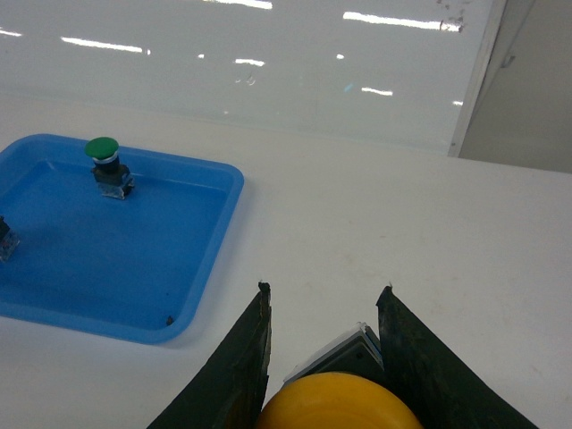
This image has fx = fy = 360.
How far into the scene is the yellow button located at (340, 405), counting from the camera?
6.7 centimeters
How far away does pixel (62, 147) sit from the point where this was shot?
50.0 centimeters
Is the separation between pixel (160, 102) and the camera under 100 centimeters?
Yes
